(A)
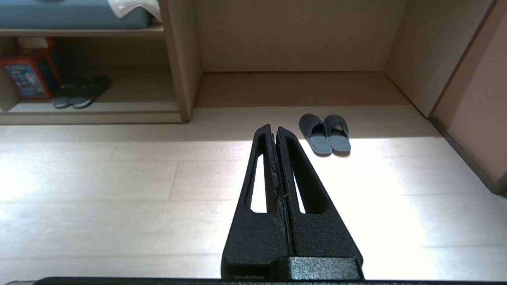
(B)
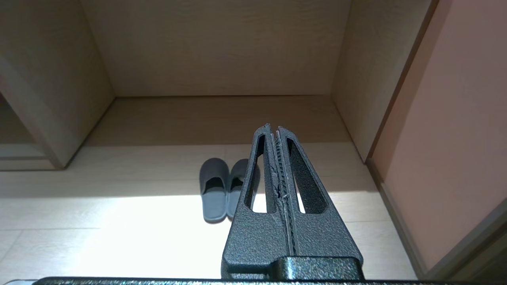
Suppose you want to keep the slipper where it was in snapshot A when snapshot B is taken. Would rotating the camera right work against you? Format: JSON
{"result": "yes"}

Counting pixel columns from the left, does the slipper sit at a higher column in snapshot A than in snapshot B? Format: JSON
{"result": "yes"}

